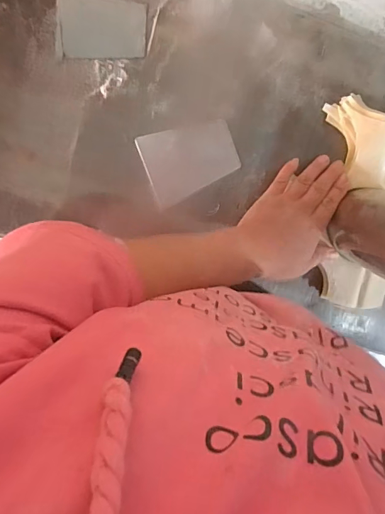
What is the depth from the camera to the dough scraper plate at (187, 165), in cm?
48.3
